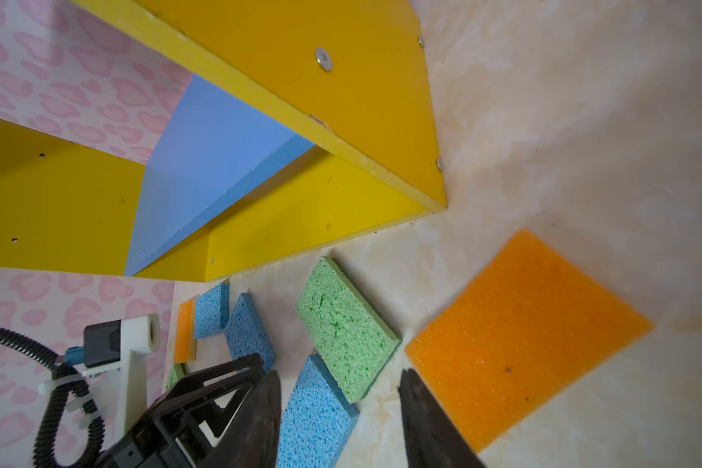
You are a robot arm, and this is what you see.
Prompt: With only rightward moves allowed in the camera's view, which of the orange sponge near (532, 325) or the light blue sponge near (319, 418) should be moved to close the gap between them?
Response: The light blue sponge.

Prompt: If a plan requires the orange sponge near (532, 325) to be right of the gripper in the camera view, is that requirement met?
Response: Yes.

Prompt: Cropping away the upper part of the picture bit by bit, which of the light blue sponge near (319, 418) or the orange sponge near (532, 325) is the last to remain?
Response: The light blue sponge.

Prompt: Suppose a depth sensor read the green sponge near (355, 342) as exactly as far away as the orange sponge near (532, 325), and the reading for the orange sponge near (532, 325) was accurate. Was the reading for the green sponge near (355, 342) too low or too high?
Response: Too low.

